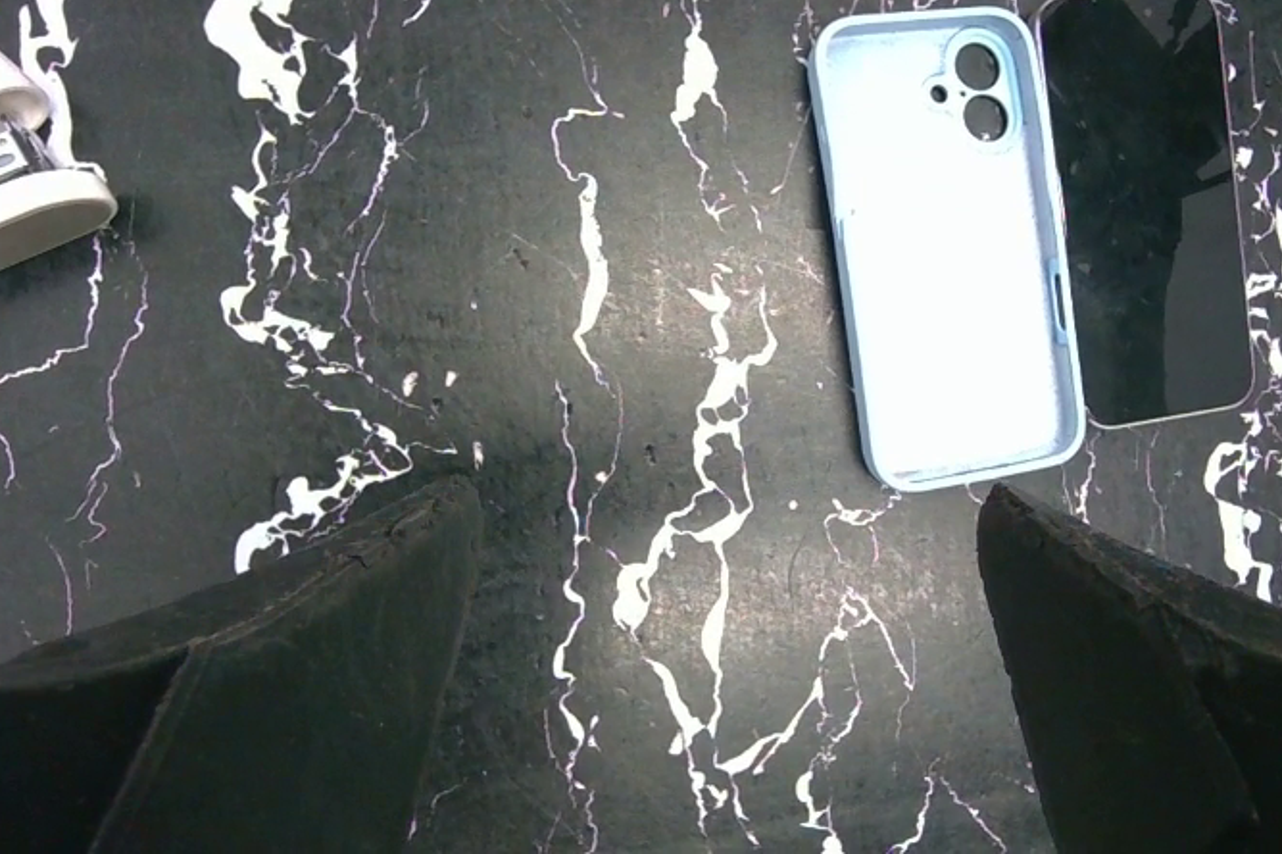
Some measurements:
Guess the length of the blue case. Roughly is fine.
Best guess, 152 mm.

Please compute the straight-line distance between the dark phone at (x=1131, y=41) and the blue case at (x=944, y=199). Roughly is fine.
Roughly 91 mm.

Range to the dark phone at (x=1131, y=41)? Roughly is fine.
Around 286 mm.

